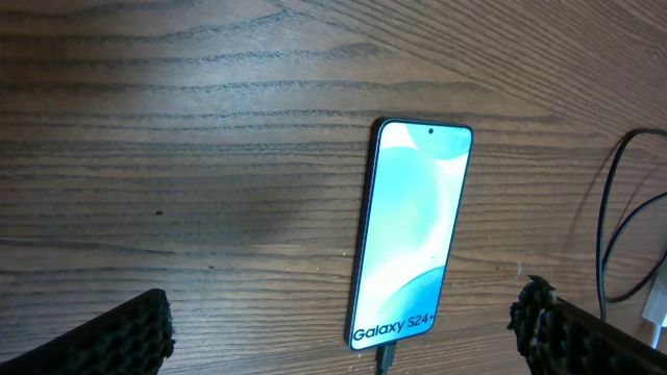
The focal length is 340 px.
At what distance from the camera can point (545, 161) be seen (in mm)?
281

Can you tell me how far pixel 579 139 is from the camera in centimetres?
29.4

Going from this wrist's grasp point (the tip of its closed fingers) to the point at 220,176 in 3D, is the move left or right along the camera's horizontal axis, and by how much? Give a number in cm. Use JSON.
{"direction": "left", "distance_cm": 5.5}

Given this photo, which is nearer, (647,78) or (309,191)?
(309,191)

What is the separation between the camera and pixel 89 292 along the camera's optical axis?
154 mm

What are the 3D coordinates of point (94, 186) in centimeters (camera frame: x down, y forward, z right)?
(0.0, 14.4, -10.3)

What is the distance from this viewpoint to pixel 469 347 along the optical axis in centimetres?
30.6

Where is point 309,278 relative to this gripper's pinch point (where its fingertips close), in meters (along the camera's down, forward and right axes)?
(0.021, 0.111, -0.015)

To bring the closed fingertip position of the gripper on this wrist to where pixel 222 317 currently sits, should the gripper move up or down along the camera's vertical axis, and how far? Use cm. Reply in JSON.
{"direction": "down", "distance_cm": 3.8}

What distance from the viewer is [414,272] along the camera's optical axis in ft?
0.76

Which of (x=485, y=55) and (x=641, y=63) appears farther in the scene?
(x=641, y=63)

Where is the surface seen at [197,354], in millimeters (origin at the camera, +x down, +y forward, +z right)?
(93, 187, -76)

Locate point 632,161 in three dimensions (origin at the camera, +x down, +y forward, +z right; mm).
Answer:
(-27, 348, 310)

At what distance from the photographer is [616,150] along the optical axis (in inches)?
12.92

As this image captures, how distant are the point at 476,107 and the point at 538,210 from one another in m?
0.13

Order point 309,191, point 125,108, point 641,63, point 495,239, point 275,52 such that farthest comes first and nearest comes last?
1. point 641,63
2. point 495,239
3. point 309,191
4. point 275,52
5. point 125,108

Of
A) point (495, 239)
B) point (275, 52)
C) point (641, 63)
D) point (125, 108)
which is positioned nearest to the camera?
point (125, 108)

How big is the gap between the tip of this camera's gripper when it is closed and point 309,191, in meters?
0.10

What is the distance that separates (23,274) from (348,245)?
0.16 metres

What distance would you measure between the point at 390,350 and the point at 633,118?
32.0cm

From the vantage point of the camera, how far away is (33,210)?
0.449ft

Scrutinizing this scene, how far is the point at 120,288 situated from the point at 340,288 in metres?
0.12

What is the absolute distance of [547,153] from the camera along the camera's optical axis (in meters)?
0.28

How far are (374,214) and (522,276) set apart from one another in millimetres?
198

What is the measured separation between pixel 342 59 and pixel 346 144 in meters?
0.04

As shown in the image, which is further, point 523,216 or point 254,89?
point 523,216

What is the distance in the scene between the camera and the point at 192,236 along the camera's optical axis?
0.552 feet
